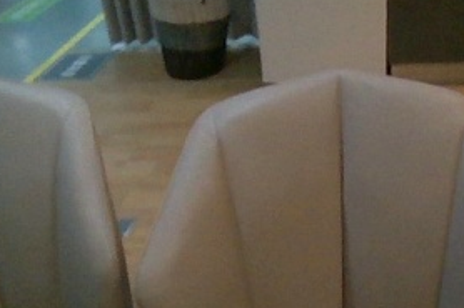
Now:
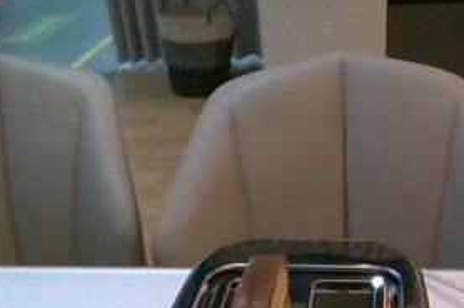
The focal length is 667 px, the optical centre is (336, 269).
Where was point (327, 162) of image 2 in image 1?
[324, 190]
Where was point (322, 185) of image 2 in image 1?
[319, 215]
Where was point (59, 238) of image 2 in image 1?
[39, 270]
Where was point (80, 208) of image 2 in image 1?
[61, 241]
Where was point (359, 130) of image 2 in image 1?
[358, 156]
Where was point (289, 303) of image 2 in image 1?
out of view
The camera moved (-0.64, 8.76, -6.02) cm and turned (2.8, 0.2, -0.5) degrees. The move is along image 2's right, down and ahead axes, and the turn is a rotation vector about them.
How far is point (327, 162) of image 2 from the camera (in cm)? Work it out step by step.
Same point in image 1: (324, 190)
Lens distortion: small
Without the rotation = (324, 190) rotated by (-2.8, -0.2, 0.5) degrees = (322, 223)
Shift in y = 223 − 162 = 61 px
Pixels from centre = 223 − 269 = -46 px
Depth = (focal length × move down − pixels from centre × move ahead) ÷ shift = (667 × 8.76 − (-46) × (-6.02)) ÷ 61 = (5842.92 − 276.92) ÷ 61 = 5566 ÷ 61 = 91.2 cm
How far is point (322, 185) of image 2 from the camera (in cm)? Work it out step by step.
Same point in image 1: (319, 215)
Lens distortion: small
Without the rotation = (319, 215) rotated by (-2.8, -0.2, 0.5) degrees = (317, 248)
Shift in y = 248 − 185 = 63 px
Pixels from centre = 248 − 269 = -21 px
Depth = (focal length × move down − pixels from centre × move ahead) ÷ shift = (667 × 8.76 − (-21) × (-6.02)) ÷ 63 = (5842.92 − 126.42) ÷ 63 = 5716.5 ÷ 63 = 90.7 cm
